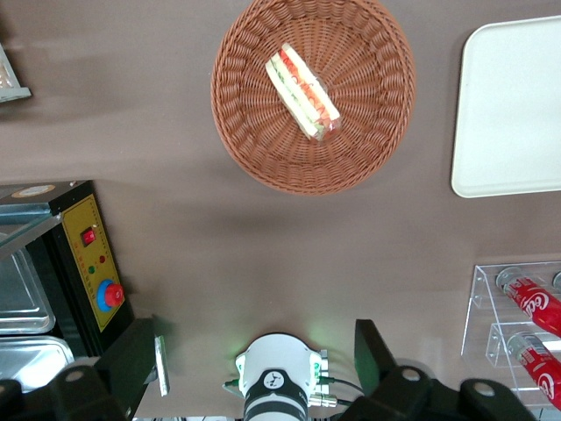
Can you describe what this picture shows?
A robot's workspace seen from above, with a wrapped sandwich in a wicker basket, a white tray, red bottles in a clear holder, and a black and yellow machine with foil trays.
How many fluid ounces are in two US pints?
32 fluid ounces
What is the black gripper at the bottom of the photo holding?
Nothing
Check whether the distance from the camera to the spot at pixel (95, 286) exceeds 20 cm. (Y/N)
Y
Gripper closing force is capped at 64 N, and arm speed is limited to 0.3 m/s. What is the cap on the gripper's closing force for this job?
The gripper's closing force is capped at 64 N.
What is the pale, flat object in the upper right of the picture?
It is a white rectangular tray.
